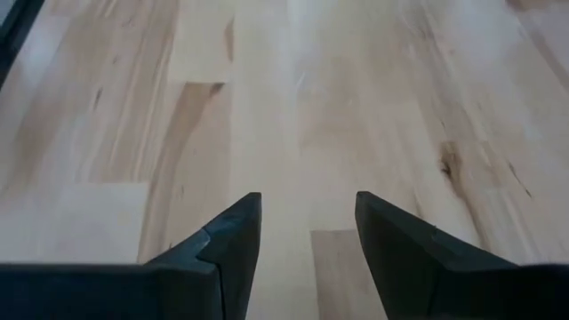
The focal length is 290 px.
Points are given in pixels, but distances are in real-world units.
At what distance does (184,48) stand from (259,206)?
0.539 feet

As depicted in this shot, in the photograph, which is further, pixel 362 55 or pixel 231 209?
pixel 362 55

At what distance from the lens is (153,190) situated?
0.516ft

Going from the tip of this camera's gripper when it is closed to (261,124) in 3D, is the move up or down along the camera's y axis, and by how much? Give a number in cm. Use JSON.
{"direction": "up", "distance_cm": 4.2}

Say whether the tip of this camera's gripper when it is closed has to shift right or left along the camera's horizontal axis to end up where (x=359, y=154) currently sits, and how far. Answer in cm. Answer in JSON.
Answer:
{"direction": "right", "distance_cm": 3.7}

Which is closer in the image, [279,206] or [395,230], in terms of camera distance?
[395,230]

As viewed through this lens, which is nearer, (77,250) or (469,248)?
(469,248)

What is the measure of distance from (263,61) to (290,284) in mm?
152

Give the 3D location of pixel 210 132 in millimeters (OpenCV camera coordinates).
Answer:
(-46, -17, 179)

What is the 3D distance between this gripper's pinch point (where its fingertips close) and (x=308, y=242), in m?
0.051

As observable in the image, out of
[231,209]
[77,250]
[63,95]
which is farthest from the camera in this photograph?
[63,95]

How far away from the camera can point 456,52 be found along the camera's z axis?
0.791 ft

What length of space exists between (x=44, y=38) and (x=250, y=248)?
0.226 m

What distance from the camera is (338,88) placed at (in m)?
0.208

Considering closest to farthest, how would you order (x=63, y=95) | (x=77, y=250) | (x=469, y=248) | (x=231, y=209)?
(x=469, y=248)
(x=231, y=209)
(x=77, y=250)
(x=63, y=95)

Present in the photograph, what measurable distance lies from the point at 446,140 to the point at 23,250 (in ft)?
0.821

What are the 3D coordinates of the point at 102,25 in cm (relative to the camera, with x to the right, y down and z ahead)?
(-13.5, -10.1, 21.2)

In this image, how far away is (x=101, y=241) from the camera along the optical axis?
142 mm

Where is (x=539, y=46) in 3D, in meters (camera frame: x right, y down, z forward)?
(0.229, -0.103, 0.257)

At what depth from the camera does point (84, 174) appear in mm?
157

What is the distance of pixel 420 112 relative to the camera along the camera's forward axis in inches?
8.10

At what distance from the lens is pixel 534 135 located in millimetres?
207

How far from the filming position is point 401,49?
23.5cm

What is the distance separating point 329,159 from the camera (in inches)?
7.05

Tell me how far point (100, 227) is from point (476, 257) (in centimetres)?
15.9

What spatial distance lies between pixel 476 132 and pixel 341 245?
13.3 centimetres

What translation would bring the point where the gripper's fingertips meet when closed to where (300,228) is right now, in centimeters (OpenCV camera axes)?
(-0.1, 1.8, 4.8)
